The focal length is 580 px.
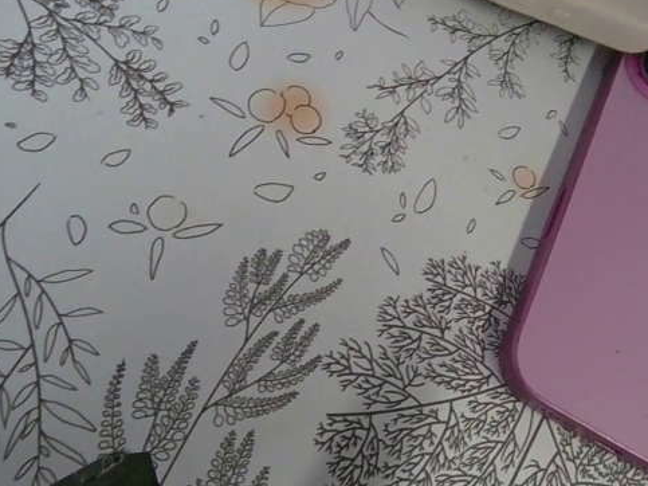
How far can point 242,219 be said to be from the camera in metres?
0.136

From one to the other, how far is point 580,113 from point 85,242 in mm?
141

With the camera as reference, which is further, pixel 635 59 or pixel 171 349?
pixel 635 59

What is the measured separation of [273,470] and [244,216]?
55 millimetres

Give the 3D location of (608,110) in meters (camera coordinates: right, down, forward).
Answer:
(0.085, -0.040, 0.166)

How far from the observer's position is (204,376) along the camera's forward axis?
123 millimetres

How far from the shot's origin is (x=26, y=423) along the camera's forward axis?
0.373 feet

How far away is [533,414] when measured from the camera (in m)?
0.136

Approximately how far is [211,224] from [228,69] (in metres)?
0.041

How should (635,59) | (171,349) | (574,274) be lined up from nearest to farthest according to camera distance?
(171,349) < (574,274) < (635,59)

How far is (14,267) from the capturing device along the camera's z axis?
0.123m

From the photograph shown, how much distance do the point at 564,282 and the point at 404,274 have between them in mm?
43

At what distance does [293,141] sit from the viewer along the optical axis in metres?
0.146

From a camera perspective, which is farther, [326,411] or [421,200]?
[421,200]

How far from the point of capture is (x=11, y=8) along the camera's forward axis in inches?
5.55

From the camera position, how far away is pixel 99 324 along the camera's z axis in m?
0.122

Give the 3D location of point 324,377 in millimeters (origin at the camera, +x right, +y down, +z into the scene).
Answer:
(0, 30, 128)

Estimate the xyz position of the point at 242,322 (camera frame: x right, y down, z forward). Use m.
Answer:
(-0.017, 0.017, 0.128)

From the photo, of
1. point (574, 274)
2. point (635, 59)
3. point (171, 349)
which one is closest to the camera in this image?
point (171, 349)

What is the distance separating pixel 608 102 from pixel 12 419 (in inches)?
6.65

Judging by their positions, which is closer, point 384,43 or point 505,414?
point 505,414

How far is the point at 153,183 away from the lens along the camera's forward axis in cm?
13.5

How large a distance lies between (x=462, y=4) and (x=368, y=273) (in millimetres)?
93
